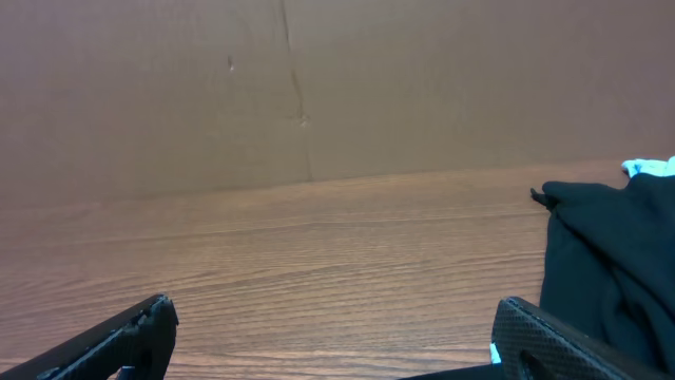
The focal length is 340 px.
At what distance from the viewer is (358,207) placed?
0.535 metres

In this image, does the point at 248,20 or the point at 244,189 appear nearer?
the point at 248,20

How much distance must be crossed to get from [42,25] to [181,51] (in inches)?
8.95

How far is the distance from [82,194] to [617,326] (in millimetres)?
851

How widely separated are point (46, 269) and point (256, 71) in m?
0.427

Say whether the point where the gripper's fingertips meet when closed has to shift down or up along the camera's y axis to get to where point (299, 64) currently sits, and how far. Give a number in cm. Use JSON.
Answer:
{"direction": "up", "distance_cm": 23.4}

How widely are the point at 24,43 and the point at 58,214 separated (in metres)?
0.309

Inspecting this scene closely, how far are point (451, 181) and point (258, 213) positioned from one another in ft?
1.072

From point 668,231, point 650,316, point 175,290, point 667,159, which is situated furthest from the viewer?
point 667,159

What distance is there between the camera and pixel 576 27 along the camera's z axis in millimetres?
508

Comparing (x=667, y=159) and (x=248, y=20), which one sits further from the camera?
(x=667, y=159)

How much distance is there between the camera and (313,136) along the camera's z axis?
60.3 cm

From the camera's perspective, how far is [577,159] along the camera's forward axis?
0.589m

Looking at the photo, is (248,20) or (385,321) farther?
(248,20)

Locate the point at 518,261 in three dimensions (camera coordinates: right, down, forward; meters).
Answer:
(0.204, 0.081, 0.378)

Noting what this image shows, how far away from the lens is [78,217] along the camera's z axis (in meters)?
0.635

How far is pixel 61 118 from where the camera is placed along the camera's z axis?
2.027ft

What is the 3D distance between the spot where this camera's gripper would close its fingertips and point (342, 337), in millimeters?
245

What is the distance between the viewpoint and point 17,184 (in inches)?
27.07

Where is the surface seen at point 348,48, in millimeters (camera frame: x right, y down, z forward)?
(22, -221, 537)

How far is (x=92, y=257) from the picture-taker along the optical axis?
0.501 meters

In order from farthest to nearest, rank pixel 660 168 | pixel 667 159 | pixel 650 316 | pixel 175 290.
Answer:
pixel 667 159 → pixel 660 168 → pixel 175 290 → pixel 650 316

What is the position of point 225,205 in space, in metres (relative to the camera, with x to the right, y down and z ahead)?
(-0.193, 0.030, 0.605)

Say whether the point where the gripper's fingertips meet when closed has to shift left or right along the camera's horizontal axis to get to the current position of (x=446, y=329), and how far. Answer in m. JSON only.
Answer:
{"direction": "right", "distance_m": 0.102}

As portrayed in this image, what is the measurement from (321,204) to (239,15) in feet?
1.050

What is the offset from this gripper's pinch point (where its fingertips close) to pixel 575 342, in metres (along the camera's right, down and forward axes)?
(0.047, -0.005, -0.029)

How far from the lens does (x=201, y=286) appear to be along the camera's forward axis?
40.8 centimetres
